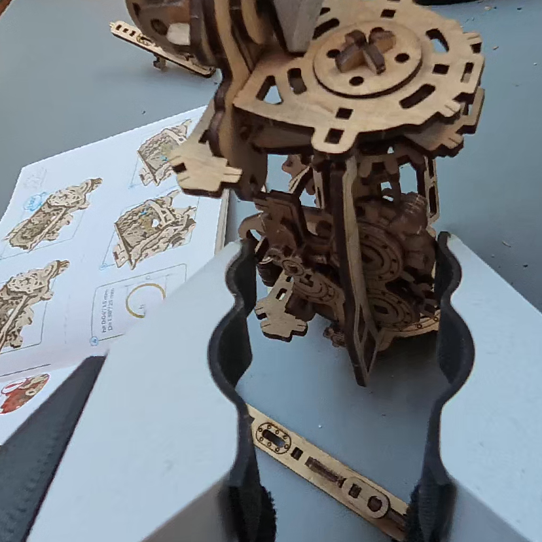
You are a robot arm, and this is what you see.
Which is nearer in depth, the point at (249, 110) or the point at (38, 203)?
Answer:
point at (249, 110)
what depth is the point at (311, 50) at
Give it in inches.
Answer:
4.7
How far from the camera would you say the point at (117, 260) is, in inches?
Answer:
10.0
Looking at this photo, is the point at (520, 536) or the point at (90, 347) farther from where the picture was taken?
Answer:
point at (90, 347)
